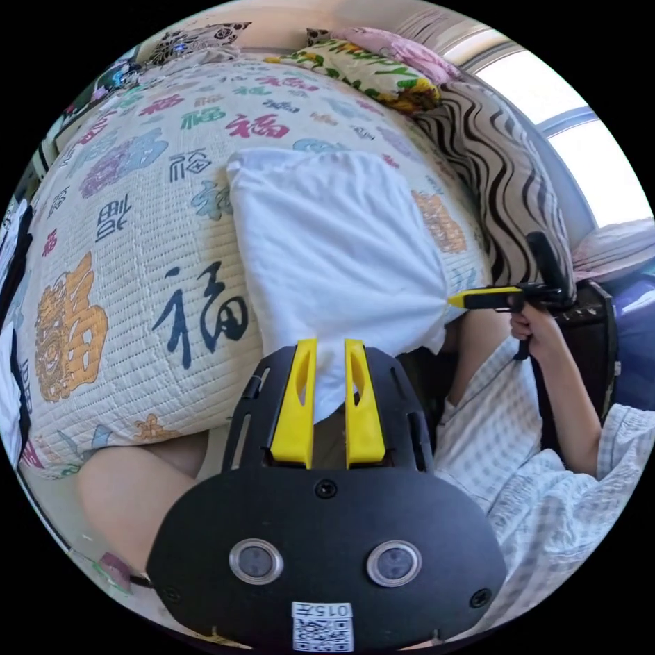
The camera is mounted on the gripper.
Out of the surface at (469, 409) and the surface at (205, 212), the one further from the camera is the surface at (469, 409).
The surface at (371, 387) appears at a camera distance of 0.084 m.
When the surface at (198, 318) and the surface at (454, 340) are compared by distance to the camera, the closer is the surface at (198, 318).
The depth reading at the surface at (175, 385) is 0.151 m.
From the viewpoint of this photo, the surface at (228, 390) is 0.178 m away.
